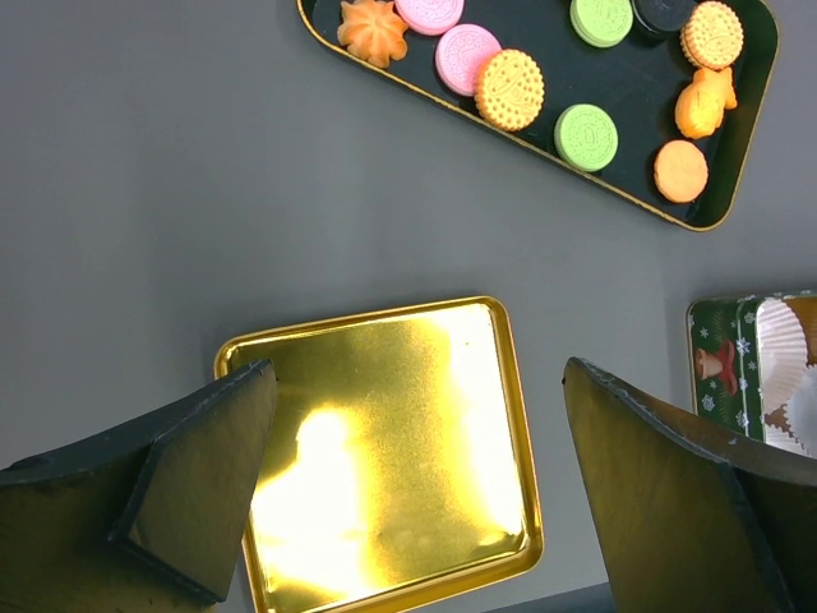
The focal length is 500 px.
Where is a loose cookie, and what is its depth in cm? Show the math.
Location: (511, 90)
Edges: (500, 128), (520, 51)
Size in pixels = sqrt((520 - 500)^2 + (128 - 51)^2) = 80 px
Physical size: about 4.9 cm
Depth = focal length * physical size / size in pixels = 500 * 4.9 / 80 = 30.6 cm
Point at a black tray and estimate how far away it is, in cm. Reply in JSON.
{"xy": [638, 141], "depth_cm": 34.7}
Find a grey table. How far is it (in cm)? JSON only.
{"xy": [153, 192], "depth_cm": 27.4}
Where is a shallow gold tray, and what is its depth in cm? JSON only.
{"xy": [383, 511], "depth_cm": 30.0}
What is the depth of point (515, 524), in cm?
32.0
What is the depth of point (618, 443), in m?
0.108
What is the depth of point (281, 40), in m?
0.292
